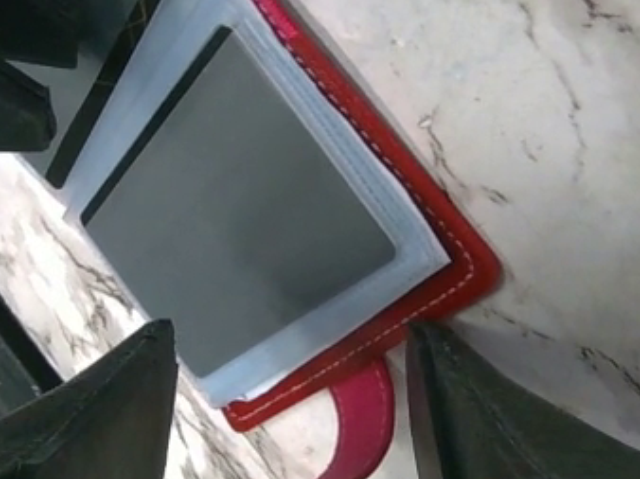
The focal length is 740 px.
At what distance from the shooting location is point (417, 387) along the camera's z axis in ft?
0.462

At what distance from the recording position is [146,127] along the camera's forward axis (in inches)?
6.43

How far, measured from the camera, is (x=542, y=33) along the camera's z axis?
11.2 centimetres

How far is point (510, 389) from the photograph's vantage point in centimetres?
10.3

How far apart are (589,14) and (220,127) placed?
7.5 cm

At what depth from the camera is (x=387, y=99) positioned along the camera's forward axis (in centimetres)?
13.4

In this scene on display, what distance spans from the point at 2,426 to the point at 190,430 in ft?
0.474

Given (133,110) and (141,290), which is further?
(141,290)

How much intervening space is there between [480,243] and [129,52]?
81 mm

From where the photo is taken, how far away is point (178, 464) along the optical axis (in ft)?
0.815

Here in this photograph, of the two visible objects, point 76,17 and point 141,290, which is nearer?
point 76,17

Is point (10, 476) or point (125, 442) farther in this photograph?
point (125, 442)

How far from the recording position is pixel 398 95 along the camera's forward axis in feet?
0.433

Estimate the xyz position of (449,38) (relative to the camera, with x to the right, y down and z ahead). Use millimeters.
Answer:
(21, -33, 121)

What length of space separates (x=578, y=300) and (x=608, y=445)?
0.049 metres

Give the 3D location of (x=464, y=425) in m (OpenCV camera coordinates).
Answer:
(0.019, 0.024, 0.096)

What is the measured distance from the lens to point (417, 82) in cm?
12.8

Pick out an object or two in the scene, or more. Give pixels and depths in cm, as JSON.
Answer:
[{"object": "red strap", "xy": [347, 464], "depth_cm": 15.6}]
